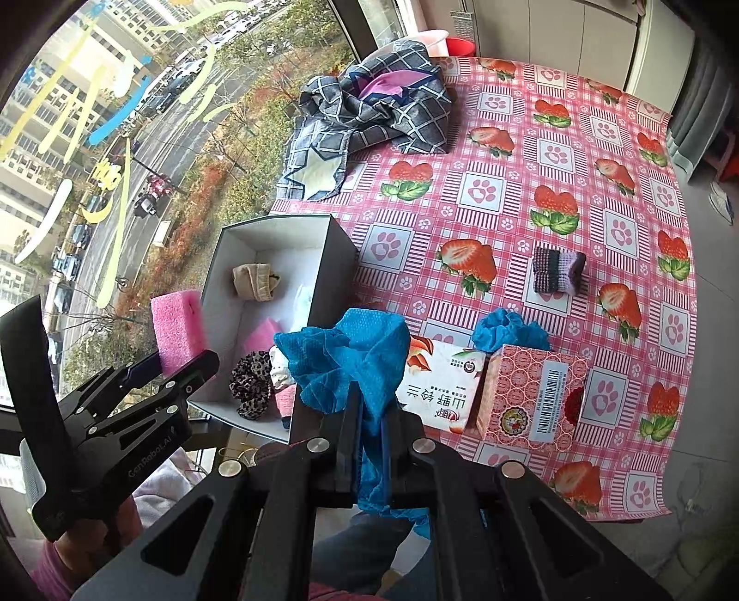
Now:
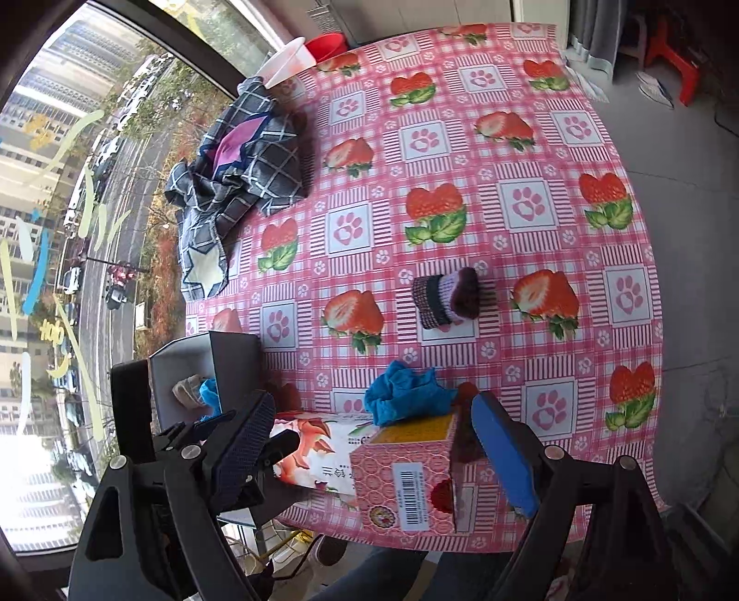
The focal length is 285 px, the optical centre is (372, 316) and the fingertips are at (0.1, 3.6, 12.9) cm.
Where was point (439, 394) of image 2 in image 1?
[545, 339]
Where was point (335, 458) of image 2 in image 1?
[429, 378]
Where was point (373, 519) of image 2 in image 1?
[503, 423]
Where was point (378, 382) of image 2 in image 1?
[491, 316]
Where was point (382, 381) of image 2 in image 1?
[496, 316]
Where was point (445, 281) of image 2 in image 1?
[565, 256]
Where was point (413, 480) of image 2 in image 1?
[557, 380]
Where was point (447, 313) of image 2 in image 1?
[559, 281]
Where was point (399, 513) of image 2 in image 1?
[533, 418]
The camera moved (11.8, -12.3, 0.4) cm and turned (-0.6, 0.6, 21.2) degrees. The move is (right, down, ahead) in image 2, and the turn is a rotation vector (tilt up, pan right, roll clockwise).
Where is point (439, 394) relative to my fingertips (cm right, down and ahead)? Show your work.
Match in image 1: (545, 339)
Lens distortion: too large to triangulate
Depth ~ 27.0 cm
Right of the camera ~ 6.6 cm
Down from the camera ~ 7.8 cm
From the fingertips = (right, down, depth) - fingertips = (6.6, 7.8, 27.0) - (0.1, 3.6, 12.9) = (6.5, 4.2, 14.1) cm
Would the fingertips close on that exact spot? no
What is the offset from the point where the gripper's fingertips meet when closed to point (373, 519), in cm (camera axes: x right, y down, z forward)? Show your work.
Match in image 1: (503, 423)
Lens distortion: too large to triangulate
Depth ~ 18.4 cm
Right of the camera ~ 0.1 cm
Down from the camera ~ 16.1 cm
From the fingertips = (right, down, depth) - fingertips = (0.1, 16.1, 18.4) - (0.1, 3.6, 12.9) = (0.0, 12.5, 5.5) cm
Would the fingertips close on that exact spot? no
